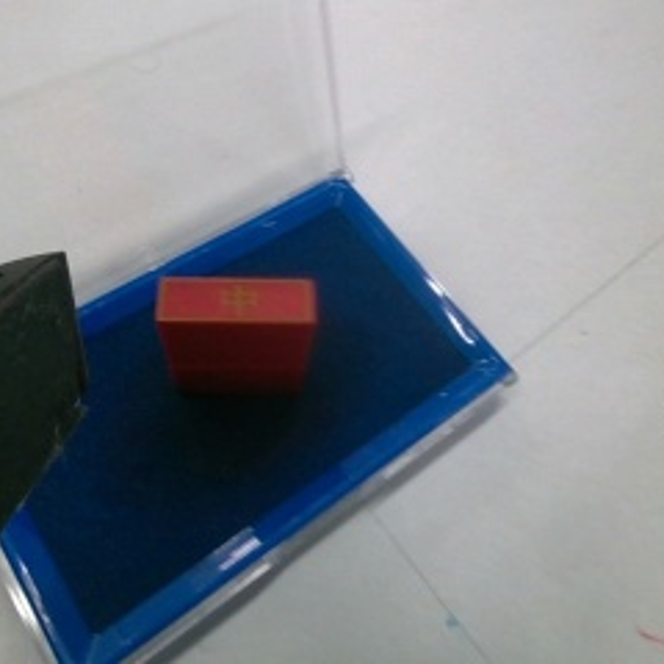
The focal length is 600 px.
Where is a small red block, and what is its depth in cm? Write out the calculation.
Pixel: (239, 333)
Edges: (161, 336), (314, 336)
Apparent size = 314 - 161 = 153 px
Actual size ≈ 3.3 cm
Depth = focal length * actual size / apparent size = 600 * 3.3 / 153 = 12.9 cm
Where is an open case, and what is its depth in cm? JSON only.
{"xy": [471, 363], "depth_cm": 17.1}
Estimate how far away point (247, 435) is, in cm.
15.5
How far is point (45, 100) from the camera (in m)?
0.213
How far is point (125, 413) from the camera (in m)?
0.153
